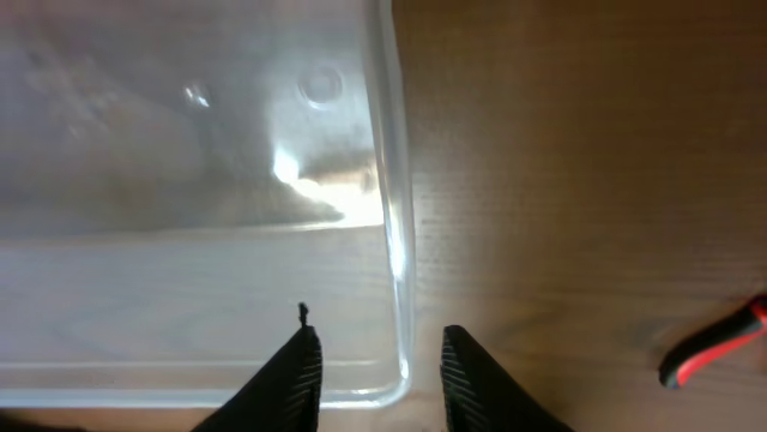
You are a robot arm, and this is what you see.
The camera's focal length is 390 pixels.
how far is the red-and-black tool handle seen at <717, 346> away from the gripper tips 26.2 centimeters
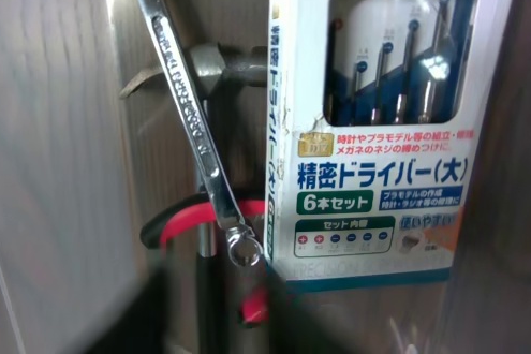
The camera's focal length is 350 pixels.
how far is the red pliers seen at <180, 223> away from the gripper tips 6.4 centimeters
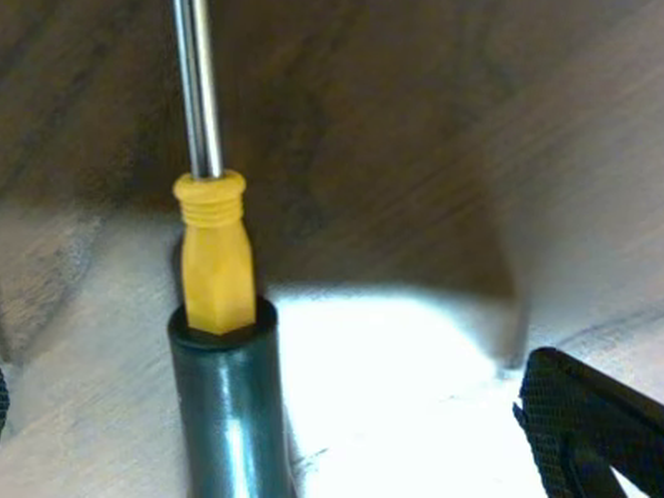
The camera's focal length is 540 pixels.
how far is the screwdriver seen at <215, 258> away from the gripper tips 3.0 centimeters
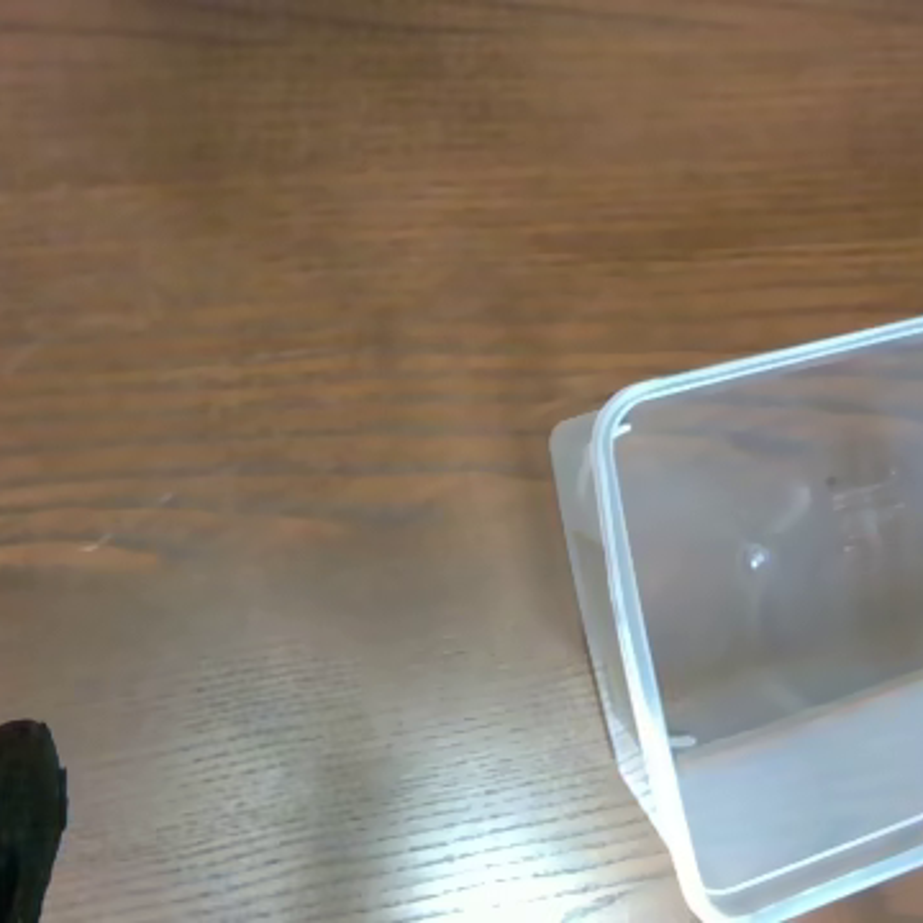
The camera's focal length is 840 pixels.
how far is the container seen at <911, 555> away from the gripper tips 35.6 centimeters
